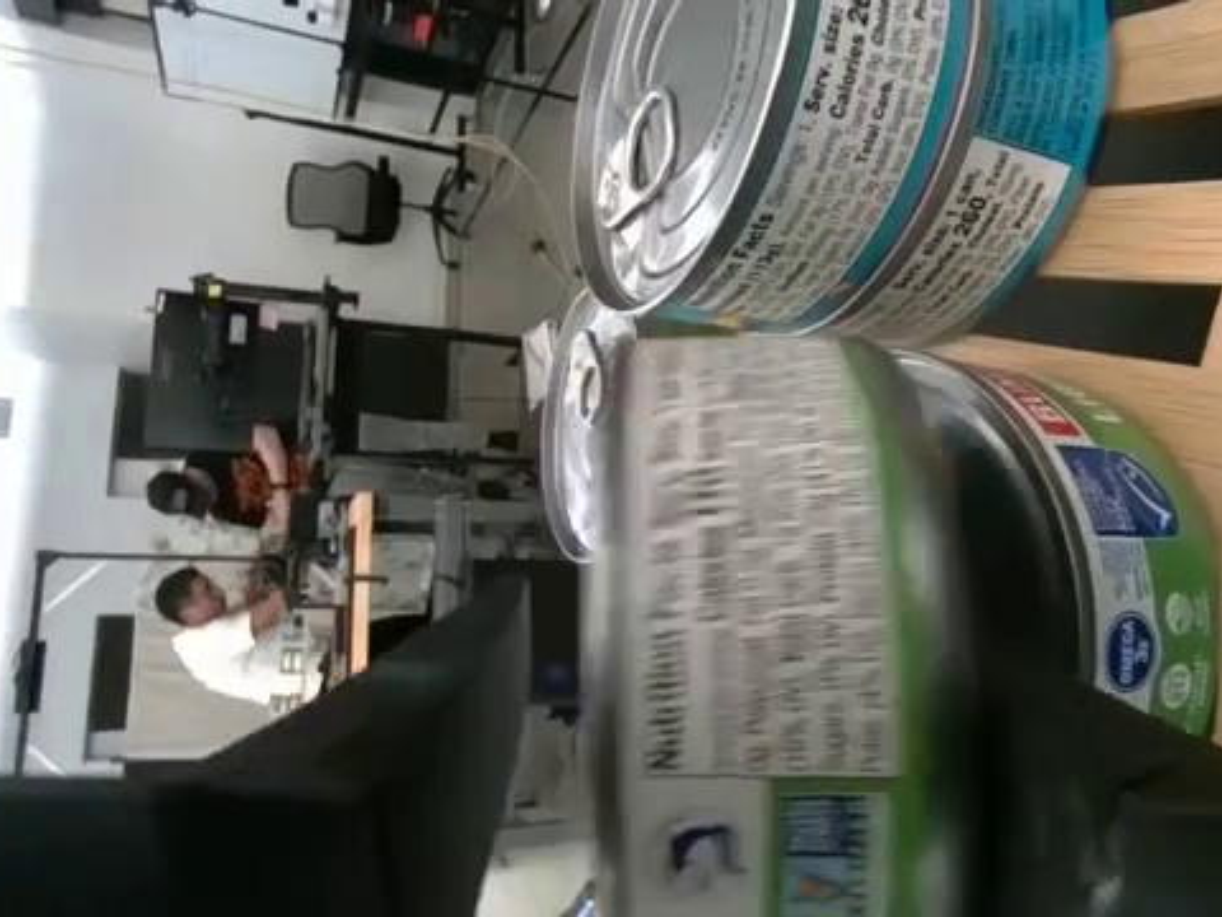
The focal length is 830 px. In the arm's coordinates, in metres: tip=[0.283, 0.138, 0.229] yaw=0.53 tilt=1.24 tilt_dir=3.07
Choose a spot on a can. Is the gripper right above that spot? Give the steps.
Can: pixel (777, 663)
Where the gripper would land: (1066, 613)
Offset right in the image ≈ 0.033 m (measured in the arm's xy plane; from this camera angle, the point appears left of the landing spot)
Offset up in the image ≈ -0.007 m
Image right, in the arm's axes = (cos(yaw), sin(yaw)) = (cos(0.53), sin(0.53)) = (0.863, 0.506)
Image up, in the arm's axes = (-sin(yaw), cos(yaw)) = (-0.506, 0.863)
Move = offset right * image right + offset up * image up = 0.033 * (0.863, 0.506) + (-0.007) * (-0.506, 0.863) = (0.032, 0.011) m
Target = tip + move = (0.283, 0.138) + (0.032, 0.011) = (0.315, 0.149) m
Length of the move = sqrt(0.032^2 + 0.011^2) = 0.034 m
Lined up (within 0.02 m)? 0.034 >= 0.02, so no
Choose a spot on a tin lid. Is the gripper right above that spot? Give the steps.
Tin lid: pixel (591, 347)
Where the gripper would land: (1066, 613)
Offset right in the image ≈ -0.131 m
Offset up in the image ≈ 0.086 m
Image right, in the arm's axes = (cos(yaw), sin(yaw)) = (cos(0.53), sin(0.53)) = (0.863, 0.506)
Image up, in the arm's axes = (-sin(yaw), cos(yaw)) = (-0.506, 0.863)
Move = offset right * image right + offset up * image up = -0.131 * (0.863, 0.506) + 0.086 * (-0.506, 0.863) = (-0.157, 0.008) m
Target = tip + move = (0.283, 0.138) + (-0.157, 0.008) = (0.126, 0.146) m
Length of the move = sqrt((-0.157)^2 + 0.008^2) = 0.157 m
Lined up (within 0.02 m)? 0.157 >= 0.02, so no
